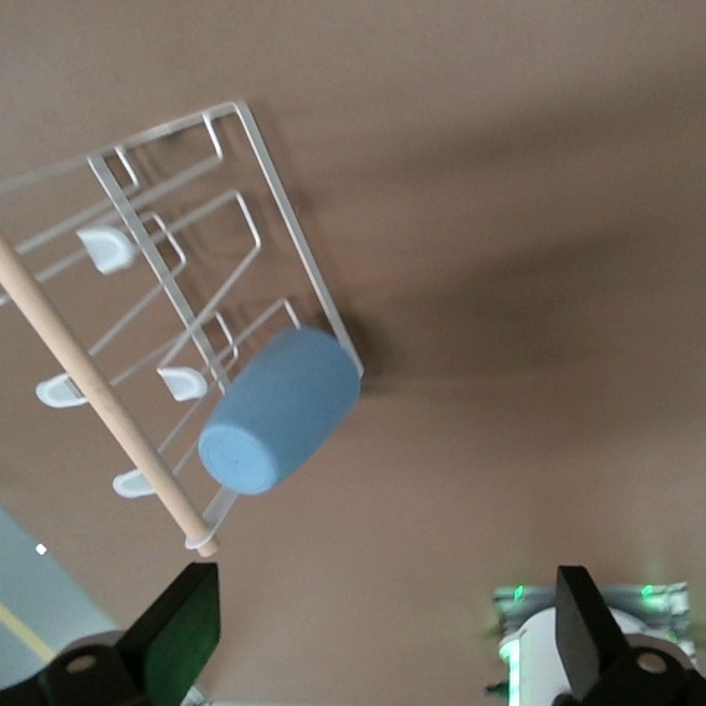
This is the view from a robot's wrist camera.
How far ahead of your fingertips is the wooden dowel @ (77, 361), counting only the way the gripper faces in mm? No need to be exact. 135mm
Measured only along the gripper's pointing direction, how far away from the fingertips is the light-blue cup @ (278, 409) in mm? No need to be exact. 188mm
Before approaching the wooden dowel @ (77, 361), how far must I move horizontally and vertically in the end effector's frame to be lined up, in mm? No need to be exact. 172mm left, 50mm up
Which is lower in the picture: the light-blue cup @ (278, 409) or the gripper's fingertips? the gripper's fingertips
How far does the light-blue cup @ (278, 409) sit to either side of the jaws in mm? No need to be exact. 81mm left
